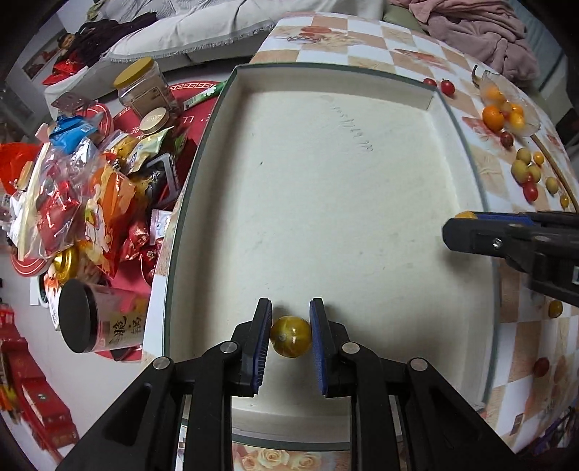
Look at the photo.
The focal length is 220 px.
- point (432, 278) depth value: 5 in
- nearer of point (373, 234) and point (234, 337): point (234, 337)
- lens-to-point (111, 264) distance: 12 in
